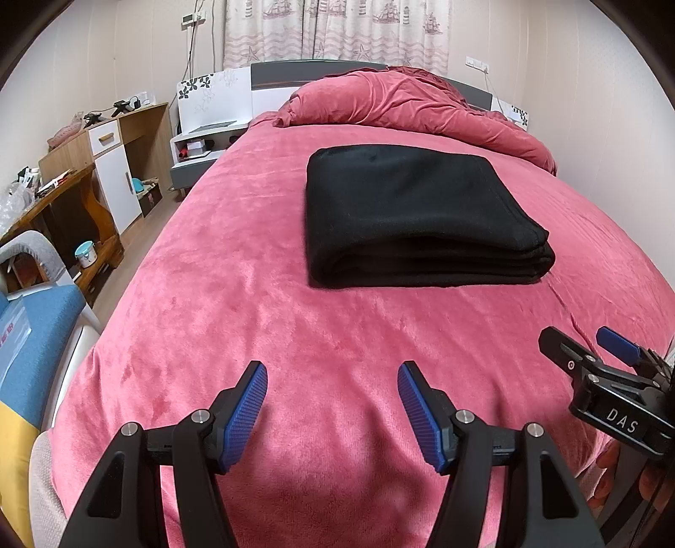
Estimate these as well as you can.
At which pixel can you see a bunched red duvet, and how far away, in centimeters? -> (405, 101), 96 cm
How far off is pixel (514, 116) from whoever took this picture? A rough figure will do. -> 152 cm
The pink bed cover seen at (236, 270) and pixel (469, 196): distance? A rough figure will do. -> 27 cm
Quick check: how far is the nightstand seen at (203, 143) from pixel (317, 229)? A rough figure will do. -> 177 cm
For this image, determine the depth of pixel (331, 480). A rough figure will do. -> 12 cm
